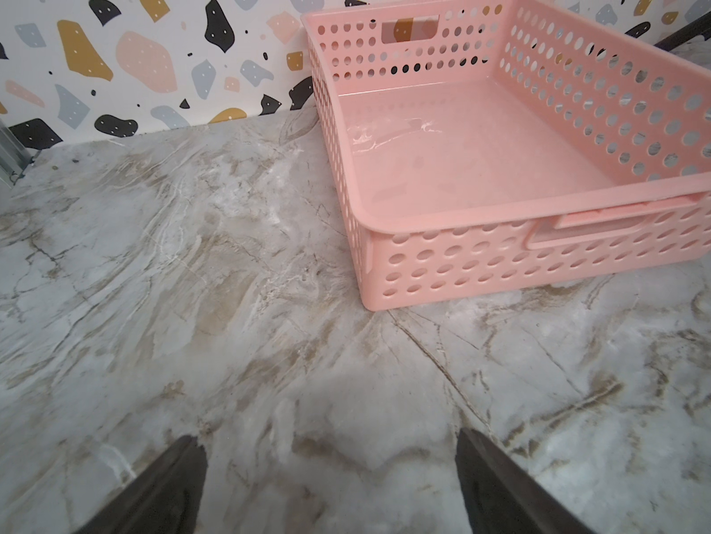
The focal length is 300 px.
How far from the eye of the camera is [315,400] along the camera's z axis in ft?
0.532

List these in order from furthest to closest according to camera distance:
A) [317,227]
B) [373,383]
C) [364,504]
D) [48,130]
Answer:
[48,130]
[317,227]
[373,383]
[364,504]

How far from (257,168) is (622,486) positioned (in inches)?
12.89

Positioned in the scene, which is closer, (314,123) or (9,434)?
(9,434)

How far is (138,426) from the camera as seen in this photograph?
0.490 feet

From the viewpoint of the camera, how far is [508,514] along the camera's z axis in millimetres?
69

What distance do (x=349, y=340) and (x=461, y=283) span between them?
7.5cm

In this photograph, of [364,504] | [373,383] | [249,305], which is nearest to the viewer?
[364,504]

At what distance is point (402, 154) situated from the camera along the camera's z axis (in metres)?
0.305

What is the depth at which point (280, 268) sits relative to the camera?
0.220 m

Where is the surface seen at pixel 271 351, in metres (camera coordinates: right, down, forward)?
(-0.052, 0.049, 0.179)

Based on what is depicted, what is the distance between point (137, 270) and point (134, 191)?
103mm

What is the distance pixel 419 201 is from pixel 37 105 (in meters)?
0.435

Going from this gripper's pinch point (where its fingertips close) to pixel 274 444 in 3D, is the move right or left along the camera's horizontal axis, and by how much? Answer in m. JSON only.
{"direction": "left", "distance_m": 0.034}

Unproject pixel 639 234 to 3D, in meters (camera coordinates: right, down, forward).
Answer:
(0.158, -0.017, 0.181)

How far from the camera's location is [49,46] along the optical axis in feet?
0.945

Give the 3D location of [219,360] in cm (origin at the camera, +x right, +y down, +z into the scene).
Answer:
(-8.3, 5.3, 17.4)

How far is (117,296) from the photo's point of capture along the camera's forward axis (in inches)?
7.90

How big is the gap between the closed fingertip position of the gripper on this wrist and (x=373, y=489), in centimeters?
6.5

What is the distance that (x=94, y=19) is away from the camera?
0.288 m

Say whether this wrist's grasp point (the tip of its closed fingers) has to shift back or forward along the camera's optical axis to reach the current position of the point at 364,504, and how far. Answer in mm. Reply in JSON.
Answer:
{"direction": "forward", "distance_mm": 41}

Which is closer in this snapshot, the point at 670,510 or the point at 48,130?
the point at 670,510

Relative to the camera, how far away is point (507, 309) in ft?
0.661

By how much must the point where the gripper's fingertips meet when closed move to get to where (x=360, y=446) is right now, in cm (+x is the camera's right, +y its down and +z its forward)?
(1.0, 3.2, 5.6)

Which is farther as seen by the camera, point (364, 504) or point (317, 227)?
point (317, 227)

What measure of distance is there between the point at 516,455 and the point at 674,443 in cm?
7.8

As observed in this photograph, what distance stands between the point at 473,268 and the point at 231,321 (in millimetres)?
152
